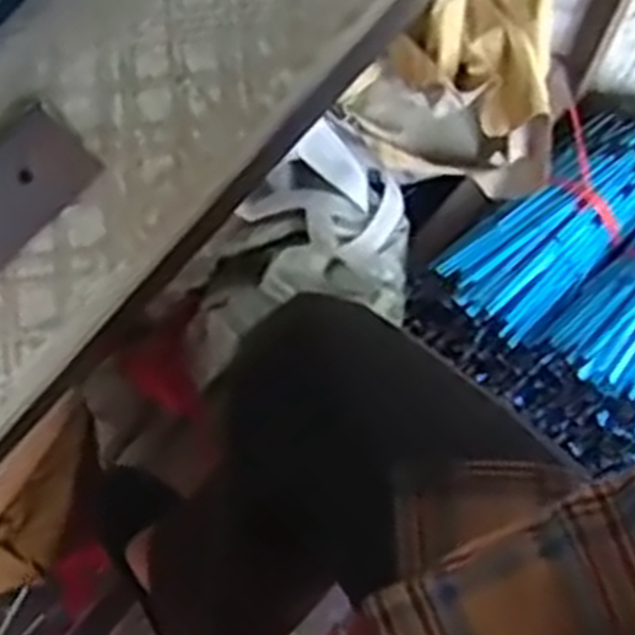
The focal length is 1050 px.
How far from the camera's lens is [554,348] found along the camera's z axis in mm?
966

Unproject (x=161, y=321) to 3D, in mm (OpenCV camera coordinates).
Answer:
(-163, 4, 1089)

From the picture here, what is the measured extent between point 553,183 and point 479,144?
0.079 meters

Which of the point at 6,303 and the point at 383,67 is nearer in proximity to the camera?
the point at 6,303

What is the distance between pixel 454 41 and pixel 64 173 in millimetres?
591

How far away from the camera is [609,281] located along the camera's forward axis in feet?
3.262

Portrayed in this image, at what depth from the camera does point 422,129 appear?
102.2cm

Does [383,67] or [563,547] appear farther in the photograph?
[383,67]

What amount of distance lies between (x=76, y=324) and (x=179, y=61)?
4.60 inches

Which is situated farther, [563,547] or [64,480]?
[64,480]

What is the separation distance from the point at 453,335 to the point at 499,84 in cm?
24.9

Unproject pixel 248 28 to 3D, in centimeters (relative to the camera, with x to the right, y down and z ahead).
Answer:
(-2.8, -11.8, 42.8)

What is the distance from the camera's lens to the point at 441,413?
62.2cm

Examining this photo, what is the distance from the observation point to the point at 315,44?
1.390ft

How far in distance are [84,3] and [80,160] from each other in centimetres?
7.6

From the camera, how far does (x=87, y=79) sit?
42.1cm

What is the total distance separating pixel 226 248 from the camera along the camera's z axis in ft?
3.312

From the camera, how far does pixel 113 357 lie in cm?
107.5

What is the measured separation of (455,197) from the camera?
1.062 m

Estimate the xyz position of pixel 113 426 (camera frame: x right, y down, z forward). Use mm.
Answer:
(-211, 113, 1078)

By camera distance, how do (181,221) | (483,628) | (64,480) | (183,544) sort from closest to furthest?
(483,628) < (181,221) < (183,544) < (64,480)

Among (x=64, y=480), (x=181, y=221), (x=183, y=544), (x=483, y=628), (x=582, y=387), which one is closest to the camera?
(x=483, y=628)

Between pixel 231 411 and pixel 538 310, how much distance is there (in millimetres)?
406
